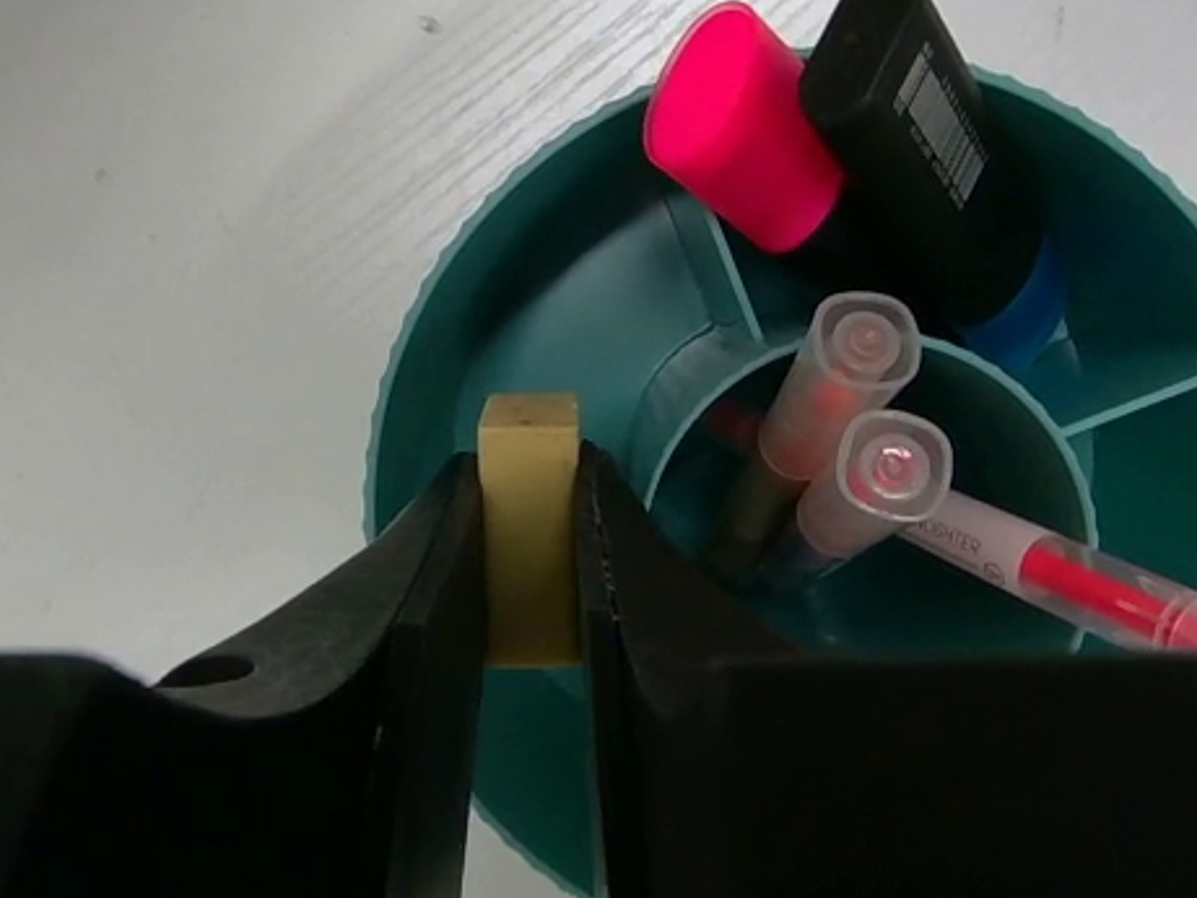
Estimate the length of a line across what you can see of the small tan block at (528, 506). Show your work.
Physical span: about 3.6 cm
Edges: (528, 395), (528, 668)
Apparent span = 668 - 395 = 273 px
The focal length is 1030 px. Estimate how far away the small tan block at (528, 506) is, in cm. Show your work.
Distance = focal length * physical span / apparent span = 1030 * 3.6 / 273 = 13.6 cm
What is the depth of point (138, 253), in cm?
26.5
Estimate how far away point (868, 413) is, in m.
0.124
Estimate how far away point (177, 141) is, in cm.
26.3
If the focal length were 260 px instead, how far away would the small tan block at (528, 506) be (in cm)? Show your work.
Distance = focal length * physical span / apparent span = 260 * 3.6 / 273 = 3.4 cm
